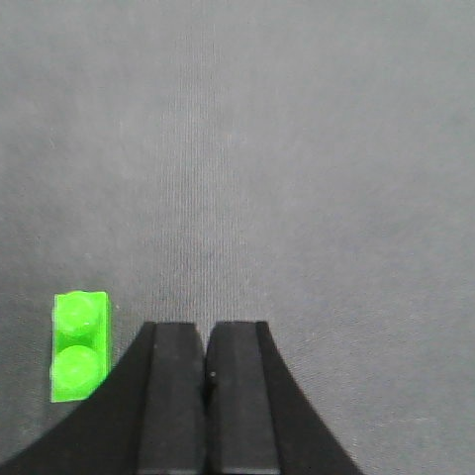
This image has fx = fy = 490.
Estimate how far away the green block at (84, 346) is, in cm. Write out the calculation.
Actual span ~ 3.7 cm
Endpoints: (52, 346), (111, 346)
Span in the image = 111 - 52 = 59 px
Distance from the camera = focal length * actual span / span in the image = 490 * 3.7 / 59 = 30.7 cm
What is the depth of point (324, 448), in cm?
7.3
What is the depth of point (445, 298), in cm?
36.6
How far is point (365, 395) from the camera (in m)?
0.330
